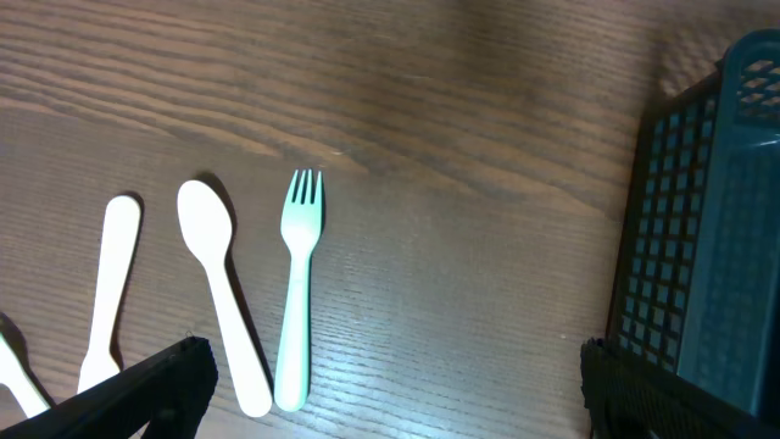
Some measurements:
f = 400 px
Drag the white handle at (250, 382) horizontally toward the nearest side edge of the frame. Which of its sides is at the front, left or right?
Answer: left
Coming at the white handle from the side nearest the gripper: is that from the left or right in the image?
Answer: right
